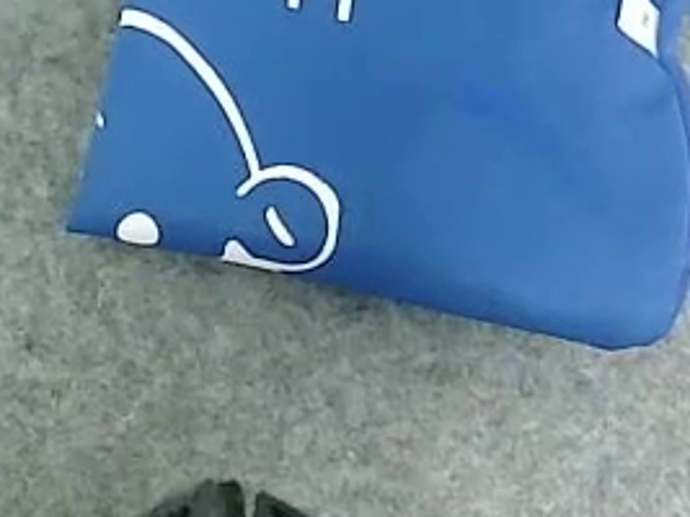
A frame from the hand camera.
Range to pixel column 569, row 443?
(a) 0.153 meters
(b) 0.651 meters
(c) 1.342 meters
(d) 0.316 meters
d
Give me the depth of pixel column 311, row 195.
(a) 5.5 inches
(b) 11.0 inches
b
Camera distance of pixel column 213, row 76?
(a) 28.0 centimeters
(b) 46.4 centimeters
a
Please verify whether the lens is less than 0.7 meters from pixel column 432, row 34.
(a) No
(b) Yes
b
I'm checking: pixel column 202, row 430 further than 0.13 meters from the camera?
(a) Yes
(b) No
a
